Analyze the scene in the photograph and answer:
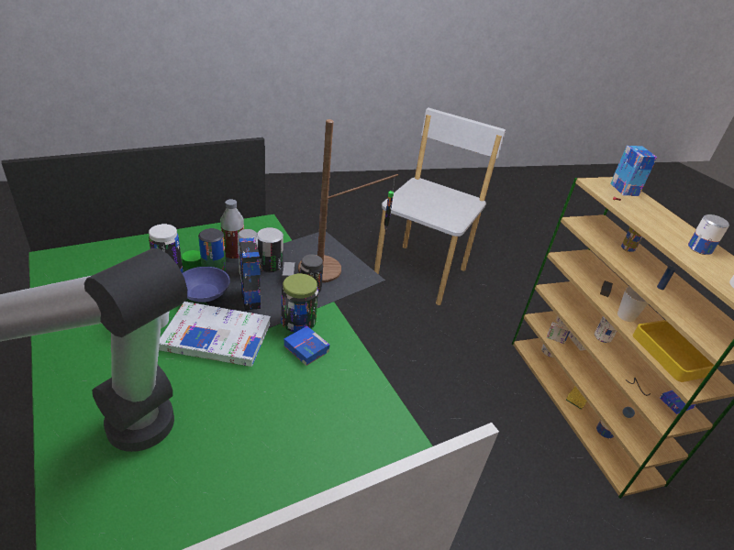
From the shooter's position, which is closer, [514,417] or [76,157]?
[76,157]

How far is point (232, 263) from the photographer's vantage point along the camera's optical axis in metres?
1.50

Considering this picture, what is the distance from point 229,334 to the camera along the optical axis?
1.24 m

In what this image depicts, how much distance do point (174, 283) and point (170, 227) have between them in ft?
2.14

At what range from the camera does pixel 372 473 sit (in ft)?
2.60

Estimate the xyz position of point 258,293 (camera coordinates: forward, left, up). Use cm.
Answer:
(132.8, 27.9, -4.8)

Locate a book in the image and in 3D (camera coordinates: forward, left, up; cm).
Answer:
(216, 334), at (123.8, 36.0, -14.1)

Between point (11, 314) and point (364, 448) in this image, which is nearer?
point (11, 314)

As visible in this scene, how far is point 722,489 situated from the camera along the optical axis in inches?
79.50

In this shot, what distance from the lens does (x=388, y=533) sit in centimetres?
91.8

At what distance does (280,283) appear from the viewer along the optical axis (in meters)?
1.45

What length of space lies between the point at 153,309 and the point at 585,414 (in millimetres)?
2010

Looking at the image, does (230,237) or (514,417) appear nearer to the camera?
(230,237)

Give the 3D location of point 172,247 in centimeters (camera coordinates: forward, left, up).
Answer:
(134.8, 50.4, 7.0)

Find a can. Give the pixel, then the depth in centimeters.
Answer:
[270,249], 143.8 centimeters

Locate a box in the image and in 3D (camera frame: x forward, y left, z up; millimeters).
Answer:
(306, 346), at (1236, 143, -169)

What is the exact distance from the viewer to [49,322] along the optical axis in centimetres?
77.4

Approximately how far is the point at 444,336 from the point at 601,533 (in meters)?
1.04

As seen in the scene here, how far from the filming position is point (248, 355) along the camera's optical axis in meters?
1.20

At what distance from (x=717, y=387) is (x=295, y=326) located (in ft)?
4.56
